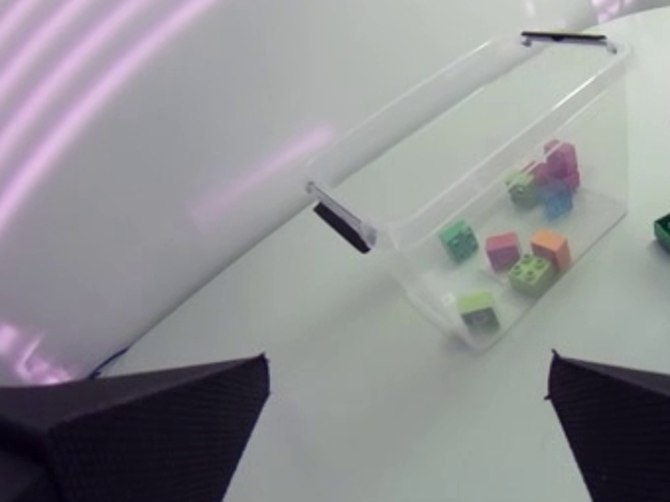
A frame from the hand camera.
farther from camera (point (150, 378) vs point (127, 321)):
Point (127, 321)
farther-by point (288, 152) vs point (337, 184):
31 cm
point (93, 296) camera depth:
71 cm
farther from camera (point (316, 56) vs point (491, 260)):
Point (316, 56)
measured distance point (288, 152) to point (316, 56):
17 cm
